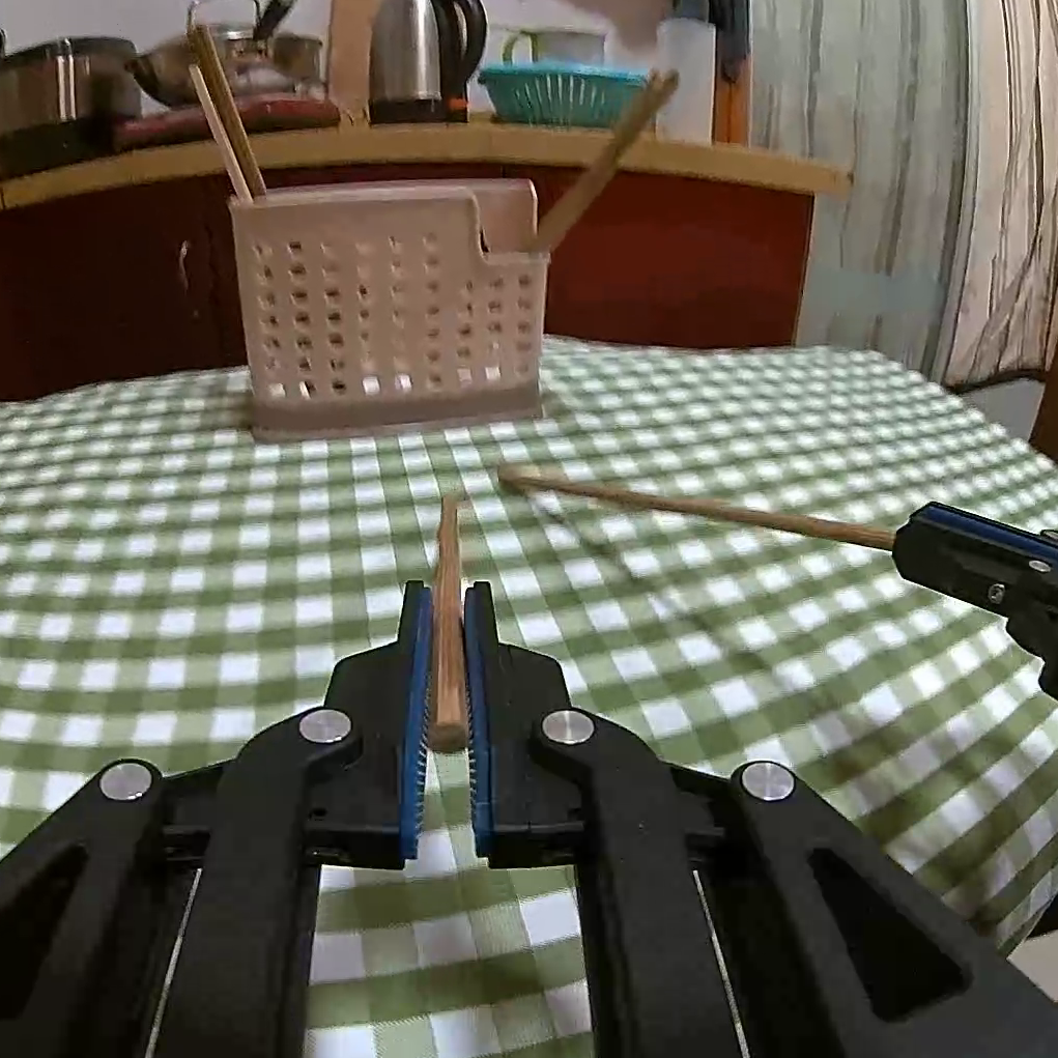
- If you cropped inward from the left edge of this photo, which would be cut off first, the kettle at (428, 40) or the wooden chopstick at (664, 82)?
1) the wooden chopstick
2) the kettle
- 2
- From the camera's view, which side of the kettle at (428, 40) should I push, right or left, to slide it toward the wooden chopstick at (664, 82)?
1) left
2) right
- 1
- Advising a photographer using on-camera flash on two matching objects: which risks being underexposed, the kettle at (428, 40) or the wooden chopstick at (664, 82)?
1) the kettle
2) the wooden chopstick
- 1
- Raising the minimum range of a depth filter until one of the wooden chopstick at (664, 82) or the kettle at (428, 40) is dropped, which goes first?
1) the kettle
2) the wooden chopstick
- 2
